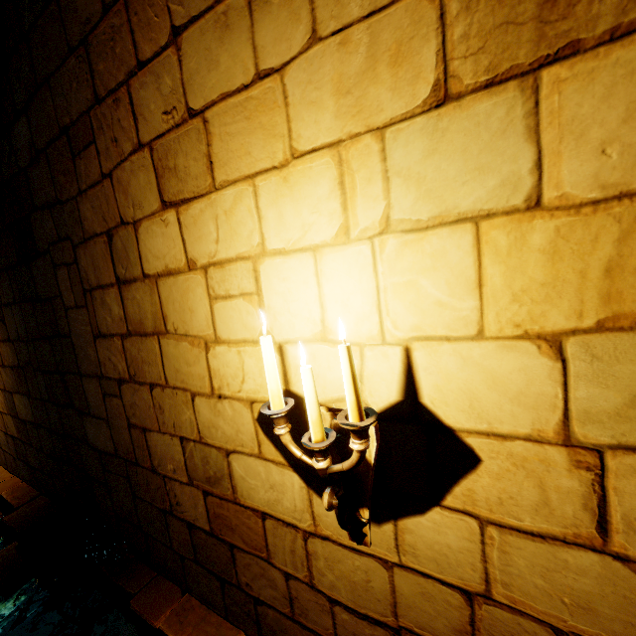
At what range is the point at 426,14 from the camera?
91cm

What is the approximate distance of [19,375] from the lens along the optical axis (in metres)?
3.50

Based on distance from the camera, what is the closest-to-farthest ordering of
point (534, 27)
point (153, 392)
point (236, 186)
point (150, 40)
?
point (534, 27), point (236, 186), point (150, 40), point (153, 392)

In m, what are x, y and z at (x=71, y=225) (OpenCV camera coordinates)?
(-1.76, -0.66, 2.27)

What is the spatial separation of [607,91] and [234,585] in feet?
9.38

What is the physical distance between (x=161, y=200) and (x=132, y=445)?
183 cm

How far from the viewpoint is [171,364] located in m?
1.91

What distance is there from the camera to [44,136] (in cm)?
220

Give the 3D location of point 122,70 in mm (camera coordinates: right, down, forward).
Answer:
(-1010, -1283, 1646)

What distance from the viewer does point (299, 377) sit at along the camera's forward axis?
1398 millimetres

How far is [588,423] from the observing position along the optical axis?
891mm

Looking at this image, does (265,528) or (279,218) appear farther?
(265,528)

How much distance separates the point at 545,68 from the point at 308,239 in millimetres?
825

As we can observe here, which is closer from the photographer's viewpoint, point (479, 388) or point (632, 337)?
point (632, 337)

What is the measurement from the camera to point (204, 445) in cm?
189

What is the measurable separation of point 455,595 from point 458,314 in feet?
3.61

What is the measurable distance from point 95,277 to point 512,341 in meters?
2.49

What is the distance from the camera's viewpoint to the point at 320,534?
152cm

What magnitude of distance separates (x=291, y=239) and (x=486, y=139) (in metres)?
0.73

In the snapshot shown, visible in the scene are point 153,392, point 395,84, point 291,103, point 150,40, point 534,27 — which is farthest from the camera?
point 153,392

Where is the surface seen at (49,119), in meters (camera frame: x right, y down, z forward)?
(-1.79, -1.32, 2.12)

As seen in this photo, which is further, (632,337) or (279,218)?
(279,218)

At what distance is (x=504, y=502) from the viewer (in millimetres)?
1048
